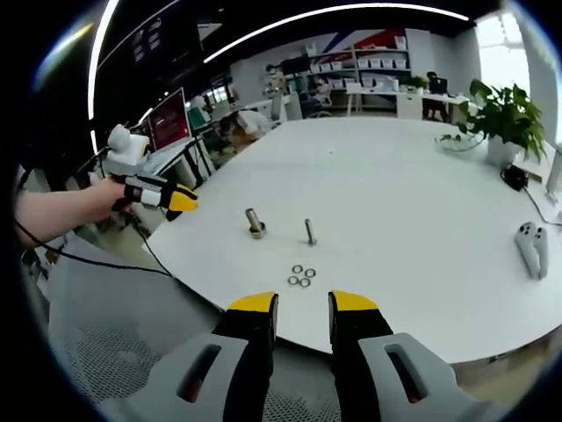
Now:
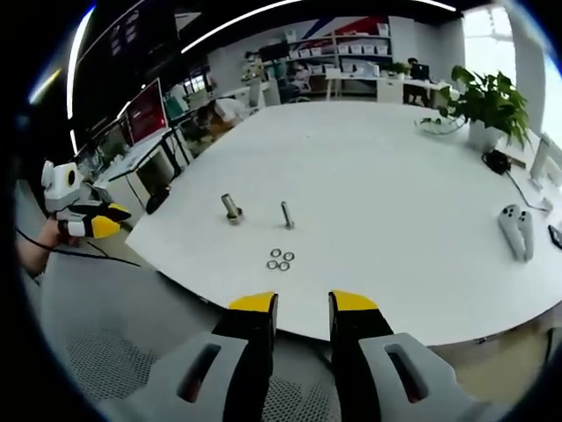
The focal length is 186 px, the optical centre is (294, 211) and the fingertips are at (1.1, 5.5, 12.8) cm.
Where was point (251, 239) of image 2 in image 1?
[273, 254]
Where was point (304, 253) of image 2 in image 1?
[325, 270]
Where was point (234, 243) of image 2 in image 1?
[255, 257]
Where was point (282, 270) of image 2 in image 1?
[302, 286]
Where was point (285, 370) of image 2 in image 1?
[300, 385]
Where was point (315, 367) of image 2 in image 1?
[328, 381]
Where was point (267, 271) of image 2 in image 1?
[287, 286]
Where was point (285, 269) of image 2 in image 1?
[306, 285]
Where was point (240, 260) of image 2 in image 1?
[260, 274]
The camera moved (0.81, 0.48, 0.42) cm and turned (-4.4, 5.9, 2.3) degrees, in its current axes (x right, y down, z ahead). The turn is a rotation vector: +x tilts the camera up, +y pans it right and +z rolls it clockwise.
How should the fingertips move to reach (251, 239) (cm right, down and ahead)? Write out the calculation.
Same point in image 1: (273, 254)
Lens distortion: small
Corrected for the turn = (273, 254) rotated by (4.4, -5.9, -2.3) degrees = (255, 241)
Shift in x = 255 - 251 = 4 px, too small to triangulate
Depth by eye ≈ 34.4 cm
Right of the camera ≈ -8.2 cm
Down from the camera ≈ 5.4 cm
Offset = (right, down, depth) - fingertips = (-8.2, 5.4, 34.4) - (1.1, 5.5, 12.8) = (-9.3, -0.1, 21.6) cm
Between the fingers? no
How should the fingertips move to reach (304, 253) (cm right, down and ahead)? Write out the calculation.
Same point in image 1: (325, 270)
Lens distortion: small
Corrected for the turn = (325, 270) rotated by (4.4, -5.9, -2.3) degrees = (307, 253)
Shift in x = 307 - 304 = 3 px, too small to triangulate
Depth by eye ≈ 30.2 cm
Right of the camera ≈ 1.6 cm
Down from the camera ≈ 7.0 cm
Offset = (right, down, depth) - fingertips = (1.6, 7.0, 30.2) - (1.1, 5.5, 12.8) = (0.5, 1.5, 17.4) cm
Between the fingers? no
